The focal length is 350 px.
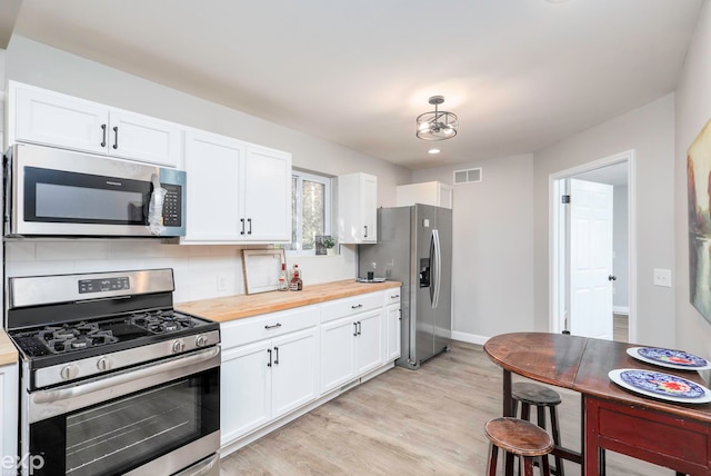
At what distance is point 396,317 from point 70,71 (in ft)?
11.0

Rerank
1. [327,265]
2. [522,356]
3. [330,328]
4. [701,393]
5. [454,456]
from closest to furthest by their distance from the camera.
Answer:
1. [701,393]
2. [522,356]
3. [454,456]
4. [330,328]
5. [327,265]

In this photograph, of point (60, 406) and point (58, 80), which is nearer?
point (60, 406)

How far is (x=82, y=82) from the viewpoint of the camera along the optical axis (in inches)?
83.6

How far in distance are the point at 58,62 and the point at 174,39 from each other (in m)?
0.74

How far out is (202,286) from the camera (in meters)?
2.69

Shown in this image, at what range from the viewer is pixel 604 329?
427 cm

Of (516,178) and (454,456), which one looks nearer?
(454,456)

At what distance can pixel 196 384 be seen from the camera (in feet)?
6.37

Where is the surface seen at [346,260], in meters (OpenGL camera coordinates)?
(-0.11, -0.27, -4.12)

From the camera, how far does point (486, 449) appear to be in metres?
2.38

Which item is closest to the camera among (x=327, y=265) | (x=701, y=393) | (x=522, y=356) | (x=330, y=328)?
(x=701, y=393)

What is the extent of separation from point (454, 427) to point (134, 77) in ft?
11.1

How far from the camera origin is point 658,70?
2.27 metres

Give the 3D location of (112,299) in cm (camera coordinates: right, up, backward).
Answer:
(-148, -37, -213)

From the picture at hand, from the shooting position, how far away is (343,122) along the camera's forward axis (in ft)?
10.7

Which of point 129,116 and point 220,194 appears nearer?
point 129,116

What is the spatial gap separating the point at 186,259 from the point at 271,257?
79 centimetres

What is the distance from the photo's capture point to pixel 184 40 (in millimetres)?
1958

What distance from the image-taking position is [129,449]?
167 centimetres

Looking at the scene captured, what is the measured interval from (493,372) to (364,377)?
4.70 feet

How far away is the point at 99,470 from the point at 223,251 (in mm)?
1574

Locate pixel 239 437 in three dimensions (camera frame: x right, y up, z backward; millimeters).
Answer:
(-747, -1284, -2252)
